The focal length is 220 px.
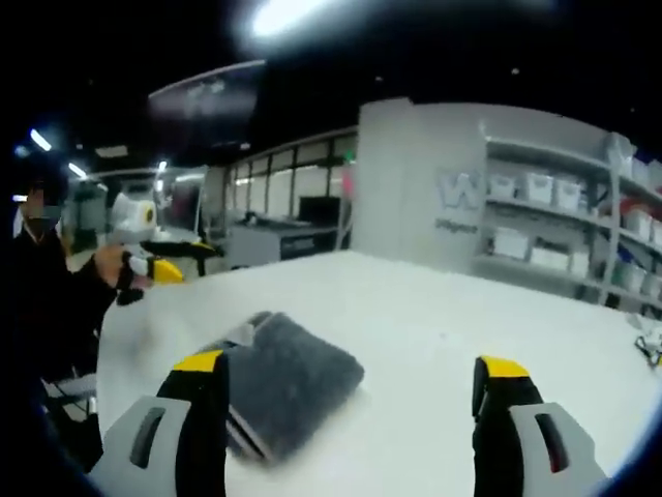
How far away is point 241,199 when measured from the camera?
5.455m

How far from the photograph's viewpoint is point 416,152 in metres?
2.454

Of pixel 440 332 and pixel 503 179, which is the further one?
pixel 503 179

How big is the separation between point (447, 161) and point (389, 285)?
228.4cm

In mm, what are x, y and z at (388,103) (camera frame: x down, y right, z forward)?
(-2199, 622, 2478)

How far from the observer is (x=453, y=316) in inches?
19.87

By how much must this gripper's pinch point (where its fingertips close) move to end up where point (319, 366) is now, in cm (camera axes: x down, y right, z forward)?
(7.0, -4.1, 10.9)

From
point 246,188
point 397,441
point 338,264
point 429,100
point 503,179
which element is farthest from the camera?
point 246,188

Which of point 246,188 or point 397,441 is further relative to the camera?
point 246,188

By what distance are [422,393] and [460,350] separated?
0.152 meters

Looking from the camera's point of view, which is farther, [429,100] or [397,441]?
[429,100]

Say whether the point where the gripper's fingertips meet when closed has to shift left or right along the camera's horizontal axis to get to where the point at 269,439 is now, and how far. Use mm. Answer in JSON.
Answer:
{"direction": "left", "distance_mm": 78}

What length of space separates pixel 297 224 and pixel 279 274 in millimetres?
2035

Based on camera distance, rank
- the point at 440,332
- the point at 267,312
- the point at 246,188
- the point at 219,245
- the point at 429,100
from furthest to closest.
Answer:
the point at 246,188, the point at 219,245, the point at 429,100, the point at 440,332, the point at 267,312

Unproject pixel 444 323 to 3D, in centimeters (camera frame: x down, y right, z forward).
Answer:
(15.2, 23.7, 46.8)

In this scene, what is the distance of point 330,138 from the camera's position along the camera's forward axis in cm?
374.2

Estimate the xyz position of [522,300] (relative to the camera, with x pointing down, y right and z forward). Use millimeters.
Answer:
(152, 656, 599)

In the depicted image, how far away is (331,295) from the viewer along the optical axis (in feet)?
1.990

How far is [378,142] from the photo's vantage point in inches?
105.34

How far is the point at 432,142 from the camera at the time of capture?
2313 millimetres

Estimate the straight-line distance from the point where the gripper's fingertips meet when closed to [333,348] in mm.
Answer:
164

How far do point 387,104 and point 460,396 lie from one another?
330.2 cm

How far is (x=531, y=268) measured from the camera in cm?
151.4

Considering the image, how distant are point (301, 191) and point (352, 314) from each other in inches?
165.91

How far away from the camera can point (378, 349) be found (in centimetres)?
37.1

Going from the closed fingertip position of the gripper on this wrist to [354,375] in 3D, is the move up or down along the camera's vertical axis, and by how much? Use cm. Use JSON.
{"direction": "down", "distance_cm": 8.8}

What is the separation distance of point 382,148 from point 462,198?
4.084 feet
